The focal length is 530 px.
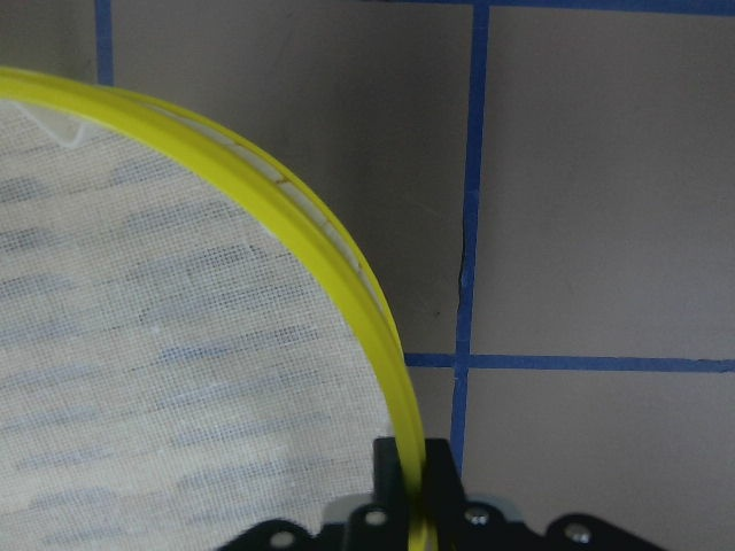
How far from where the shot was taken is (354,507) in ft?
0.41

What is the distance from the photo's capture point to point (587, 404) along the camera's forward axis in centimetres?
38.0

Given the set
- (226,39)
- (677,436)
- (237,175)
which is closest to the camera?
(237,175)

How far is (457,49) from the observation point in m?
0.34

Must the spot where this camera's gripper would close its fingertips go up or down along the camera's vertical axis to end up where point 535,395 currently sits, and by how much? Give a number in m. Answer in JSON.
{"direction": "down", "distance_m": 0.028}

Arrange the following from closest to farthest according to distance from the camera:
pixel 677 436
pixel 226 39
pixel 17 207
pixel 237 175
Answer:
pixel 237 175, pixel 17 207, pixel 226 39, pixel 677 436

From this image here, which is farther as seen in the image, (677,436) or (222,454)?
(677,436)

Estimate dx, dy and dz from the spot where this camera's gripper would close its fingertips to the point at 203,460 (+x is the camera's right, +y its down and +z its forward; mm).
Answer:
(-65, 0, 9)

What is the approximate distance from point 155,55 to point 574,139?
27.4 centimetres

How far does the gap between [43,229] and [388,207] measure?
226 mm

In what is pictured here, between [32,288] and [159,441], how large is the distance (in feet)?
0.20

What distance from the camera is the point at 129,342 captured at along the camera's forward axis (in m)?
0.17

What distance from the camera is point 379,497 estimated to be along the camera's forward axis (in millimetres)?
122

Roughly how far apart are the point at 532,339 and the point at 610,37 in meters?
0.20

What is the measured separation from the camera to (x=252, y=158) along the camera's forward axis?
0.382 feet

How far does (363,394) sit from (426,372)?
0.23 metres

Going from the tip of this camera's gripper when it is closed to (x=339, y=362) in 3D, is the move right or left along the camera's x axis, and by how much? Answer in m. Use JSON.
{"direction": "left", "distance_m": 0.021}

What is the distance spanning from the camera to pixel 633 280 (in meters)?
0.36

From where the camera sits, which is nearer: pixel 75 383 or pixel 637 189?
pixel 75 383

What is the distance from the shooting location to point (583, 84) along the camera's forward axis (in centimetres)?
34.0

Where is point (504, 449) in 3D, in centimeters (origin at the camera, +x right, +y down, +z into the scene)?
(9.5, 12.9, 38.6)

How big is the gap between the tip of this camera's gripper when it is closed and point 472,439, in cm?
24.0

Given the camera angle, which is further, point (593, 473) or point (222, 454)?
point (593, 473)

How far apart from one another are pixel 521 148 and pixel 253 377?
25.5 centimetres

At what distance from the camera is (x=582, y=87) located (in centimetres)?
34.1

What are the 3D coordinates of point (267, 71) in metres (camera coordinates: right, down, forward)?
(-0.068, -0.127, 0.336)

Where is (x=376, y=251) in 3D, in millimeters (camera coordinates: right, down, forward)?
(1, -14, 358)
